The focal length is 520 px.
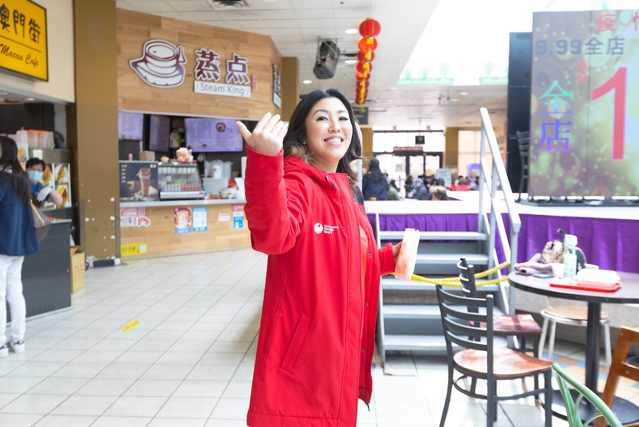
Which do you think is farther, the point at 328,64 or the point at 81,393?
the point at 328,64

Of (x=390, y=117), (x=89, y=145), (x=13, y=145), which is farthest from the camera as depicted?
(x=390, y=117)

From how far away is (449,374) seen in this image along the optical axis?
272 cm

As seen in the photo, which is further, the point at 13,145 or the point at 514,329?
the point at 13,145

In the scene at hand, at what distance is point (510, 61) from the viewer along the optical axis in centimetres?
865

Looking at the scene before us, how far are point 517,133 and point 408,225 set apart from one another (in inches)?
157

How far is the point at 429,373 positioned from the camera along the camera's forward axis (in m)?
3.75

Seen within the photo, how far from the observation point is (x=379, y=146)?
29.1 m

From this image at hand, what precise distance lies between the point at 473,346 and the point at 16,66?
19.5 ft

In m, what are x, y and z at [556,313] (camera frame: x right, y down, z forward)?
(1.63, 0.68, 3.56)

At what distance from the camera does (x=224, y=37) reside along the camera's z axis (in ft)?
30.4

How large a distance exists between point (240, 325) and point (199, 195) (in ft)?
14.9

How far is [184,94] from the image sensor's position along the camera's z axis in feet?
29.1

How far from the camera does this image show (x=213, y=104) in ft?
30.1

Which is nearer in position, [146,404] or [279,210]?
[279,210]

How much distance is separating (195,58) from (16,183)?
5471 mm

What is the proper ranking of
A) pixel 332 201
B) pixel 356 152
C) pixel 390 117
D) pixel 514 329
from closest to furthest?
pixel 332 201 → pixel 356 152 → pixel 514 329 → pixel 390 117

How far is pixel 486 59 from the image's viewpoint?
1471cm

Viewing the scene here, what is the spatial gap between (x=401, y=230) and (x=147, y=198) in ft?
16.8

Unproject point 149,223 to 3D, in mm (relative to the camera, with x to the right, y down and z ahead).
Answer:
(-2800, 168, 8539)

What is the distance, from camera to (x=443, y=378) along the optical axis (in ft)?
12.0

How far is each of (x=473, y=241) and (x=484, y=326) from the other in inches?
60.2

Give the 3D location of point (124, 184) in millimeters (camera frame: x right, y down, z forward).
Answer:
(-3065, -452, 8156)
